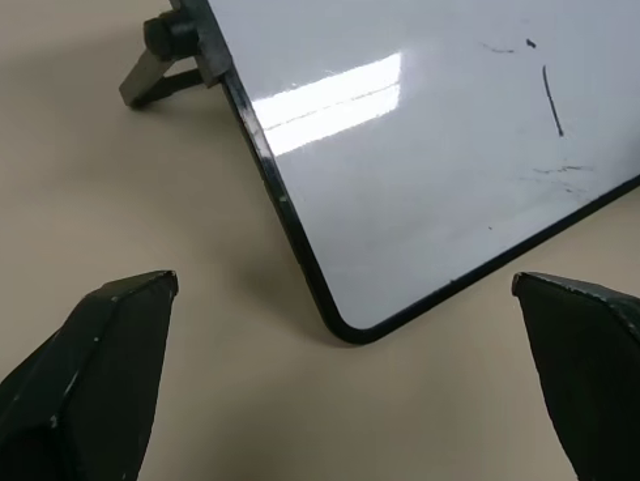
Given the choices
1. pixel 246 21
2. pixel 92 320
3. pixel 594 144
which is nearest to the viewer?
pixel 92 320

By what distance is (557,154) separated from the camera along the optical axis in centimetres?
17.8

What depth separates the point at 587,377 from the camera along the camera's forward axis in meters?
0.080

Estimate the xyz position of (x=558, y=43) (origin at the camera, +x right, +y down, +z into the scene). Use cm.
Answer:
(8.1, -6.7, 17.6)

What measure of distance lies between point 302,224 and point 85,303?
0.234 ft

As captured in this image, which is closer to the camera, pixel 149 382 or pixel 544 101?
pixel 149 382

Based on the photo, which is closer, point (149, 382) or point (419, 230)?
point (149, 382)

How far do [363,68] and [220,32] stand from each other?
41mm

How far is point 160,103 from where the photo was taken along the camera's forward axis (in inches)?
6.79

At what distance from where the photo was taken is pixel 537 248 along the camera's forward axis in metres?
0.183

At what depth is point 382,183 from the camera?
0.149 meters

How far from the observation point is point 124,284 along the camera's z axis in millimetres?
90

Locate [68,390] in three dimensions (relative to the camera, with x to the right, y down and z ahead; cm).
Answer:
(-3.0, 1.8, 6.0)

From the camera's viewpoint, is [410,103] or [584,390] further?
[410,103]

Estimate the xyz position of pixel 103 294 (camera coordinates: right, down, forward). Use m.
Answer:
(-0.034, 0.008, 0.079)

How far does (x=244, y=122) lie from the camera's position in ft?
0.441

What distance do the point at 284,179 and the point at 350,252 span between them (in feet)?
0.090

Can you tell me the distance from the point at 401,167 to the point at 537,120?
0.057 meters

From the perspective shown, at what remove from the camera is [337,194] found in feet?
0.470

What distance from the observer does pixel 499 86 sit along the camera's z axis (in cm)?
16.7

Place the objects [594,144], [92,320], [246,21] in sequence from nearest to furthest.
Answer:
[92,320], [246,21], [594,144]

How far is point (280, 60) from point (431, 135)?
0.167 feet
